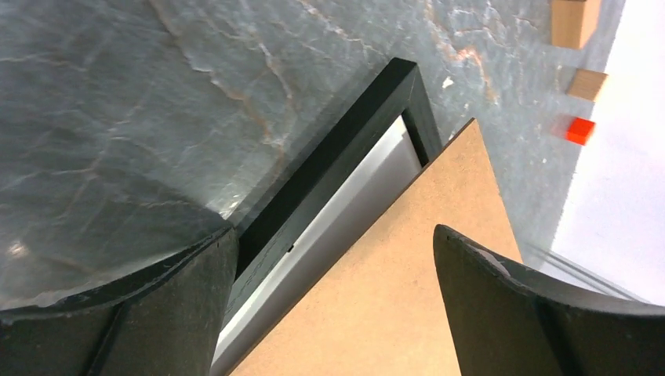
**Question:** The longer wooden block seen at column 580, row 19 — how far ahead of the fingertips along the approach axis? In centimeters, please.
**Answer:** It's 18.5 centimeters.

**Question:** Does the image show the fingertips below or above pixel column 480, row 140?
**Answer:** In the image, the fingertips are below pixel column 480, row 140.

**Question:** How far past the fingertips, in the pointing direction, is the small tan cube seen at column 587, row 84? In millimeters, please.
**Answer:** Around 246 millimeters to go.

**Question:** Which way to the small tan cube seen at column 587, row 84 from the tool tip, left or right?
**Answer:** The answer is right.

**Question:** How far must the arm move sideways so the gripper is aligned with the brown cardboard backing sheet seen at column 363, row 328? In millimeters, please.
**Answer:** 17 millimeters to the right, approximately.

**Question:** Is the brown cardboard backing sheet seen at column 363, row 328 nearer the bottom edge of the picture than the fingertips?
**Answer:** Yes.

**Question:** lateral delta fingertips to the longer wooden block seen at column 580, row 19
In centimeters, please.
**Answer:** I'd say 19.1 centimeters to the right.

